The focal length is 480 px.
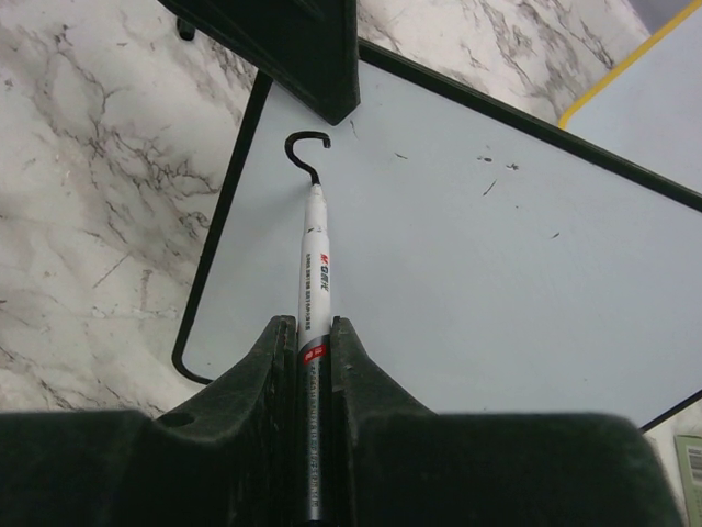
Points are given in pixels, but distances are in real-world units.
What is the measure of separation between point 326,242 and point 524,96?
0.356m

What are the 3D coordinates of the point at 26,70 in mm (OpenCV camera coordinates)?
(-207, -123, 294)

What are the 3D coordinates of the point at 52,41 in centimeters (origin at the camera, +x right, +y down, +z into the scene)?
(-19.6, -14.6, 30.2)

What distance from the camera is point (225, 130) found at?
0.334m

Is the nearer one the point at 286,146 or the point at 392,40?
the point at 286,146

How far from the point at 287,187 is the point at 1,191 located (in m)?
0.201

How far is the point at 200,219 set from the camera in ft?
1.040

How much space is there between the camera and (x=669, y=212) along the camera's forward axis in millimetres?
207

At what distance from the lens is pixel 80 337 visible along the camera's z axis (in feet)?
0.913

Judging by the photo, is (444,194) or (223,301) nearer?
(444,194)

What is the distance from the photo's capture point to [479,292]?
0.786 ft

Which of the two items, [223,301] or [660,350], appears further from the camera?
[660,350]

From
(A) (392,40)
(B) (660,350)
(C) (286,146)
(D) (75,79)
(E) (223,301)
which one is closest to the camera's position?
(C) (286,146)

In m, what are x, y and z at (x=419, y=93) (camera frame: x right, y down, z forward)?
(0.025, -0.062, 0.175)

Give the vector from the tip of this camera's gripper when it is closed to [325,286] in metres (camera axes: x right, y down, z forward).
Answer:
(0.003, -0.013, 0.002)

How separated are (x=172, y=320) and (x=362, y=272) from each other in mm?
141

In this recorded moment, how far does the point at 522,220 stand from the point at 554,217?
14 mm

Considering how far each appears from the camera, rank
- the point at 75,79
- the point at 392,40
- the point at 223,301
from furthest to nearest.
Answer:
the point at 392,40, the point at 75,79, the point at 223,301

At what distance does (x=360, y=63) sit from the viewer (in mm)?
167

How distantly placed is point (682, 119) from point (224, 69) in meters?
0.358

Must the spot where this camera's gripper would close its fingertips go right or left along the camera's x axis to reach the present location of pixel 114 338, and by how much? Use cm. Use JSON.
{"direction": "left", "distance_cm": 13.4}

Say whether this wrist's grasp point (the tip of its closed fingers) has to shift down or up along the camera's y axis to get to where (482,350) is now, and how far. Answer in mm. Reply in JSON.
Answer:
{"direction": "down", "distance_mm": 29}

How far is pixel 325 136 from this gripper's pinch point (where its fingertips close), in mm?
79

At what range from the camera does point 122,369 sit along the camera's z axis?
11.15 inches

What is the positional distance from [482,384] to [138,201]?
24.4 cm

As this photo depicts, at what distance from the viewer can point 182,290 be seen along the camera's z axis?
30.4cm

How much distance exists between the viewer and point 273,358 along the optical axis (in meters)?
0.102
